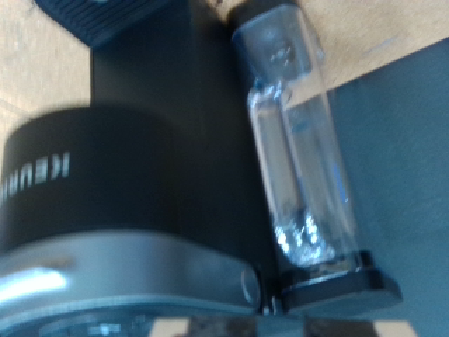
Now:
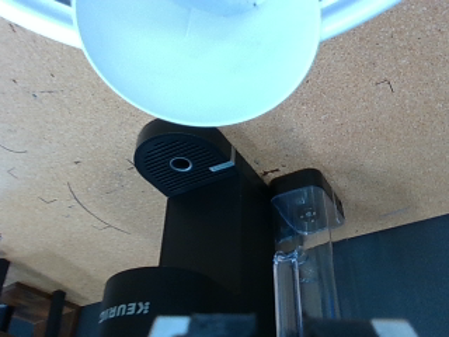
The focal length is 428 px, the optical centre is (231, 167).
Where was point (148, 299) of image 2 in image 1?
[67, 150]
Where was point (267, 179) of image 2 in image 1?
[222, 11]
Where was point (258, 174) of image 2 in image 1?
[210, 4]
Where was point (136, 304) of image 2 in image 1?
[49, 159]
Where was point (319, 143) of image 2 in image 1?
out of view
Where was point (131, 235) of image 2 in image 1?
hidden
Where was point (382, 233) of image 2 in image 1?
[364, 78]
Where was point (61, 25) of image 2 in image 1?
out of view
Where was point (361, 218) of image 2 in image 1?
[340, 59]
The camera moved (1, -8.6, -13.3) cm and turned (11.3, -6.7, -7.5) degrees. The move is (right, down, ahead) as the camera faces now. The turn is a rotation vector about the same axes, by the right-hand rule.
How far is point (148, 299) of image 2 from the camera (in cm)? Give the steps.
Match in image 1: (67, 150)
Lens distortion: small
Corrected for the turn = (67, 150) rotated by (-11.3, 6.7, 7.5) degrees = (119, 216)
Shift in y = 216 - 299 = -83 px
Pixels from centre = 216 - 167 = 49 px
Depth = (focal length * move down - pixels from centre * move ahead) / shift = (428 * (-8.6) - 49 * (-13.3)) / (-83) = (-3680.8 - (-651.7)) / (-83) = -3029.1 / (-83) = 36.5 cm
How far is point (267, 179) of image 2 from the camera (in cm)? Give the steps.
Match in image 1: (222, 11)
Lens distortion: small
Corrected for the turn = (222, 11) rotated by (-11.3, 6.7, 7.5) degrees = (286, 104)
Shift in y = 104 - 179 = -75 px
Pixels from centre = 104 - 167 = -63 px
Depth = (focal length * move down - pixels from centre * move ahead) / shift = (428 * (-8.6) - (-63) * (-13.3)) / (-75) = (-3680.8 - 837.9) / (-75) = -4518.7 / (-75) = 60.2 cm
